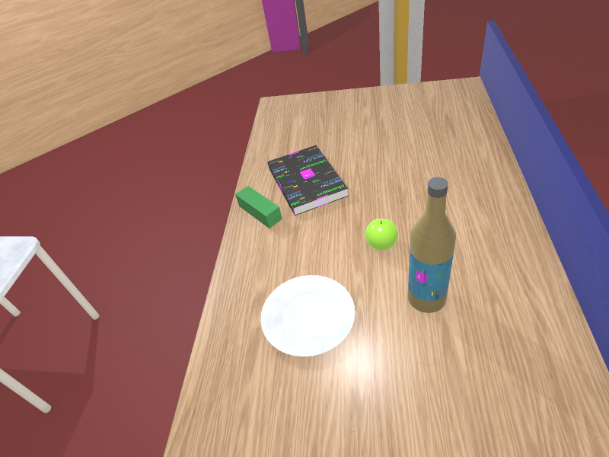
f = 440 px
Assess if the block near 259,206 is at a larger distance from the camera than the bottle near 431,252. Yes.
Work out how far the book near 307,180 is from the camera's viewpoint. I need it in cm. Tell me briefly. Somewhere near 116.1 cm.
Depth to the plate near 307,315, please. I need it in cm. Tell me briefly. Looks like 89.3 cm.
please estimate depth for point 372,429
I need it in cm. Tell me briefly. Roughly 72.5 cm.
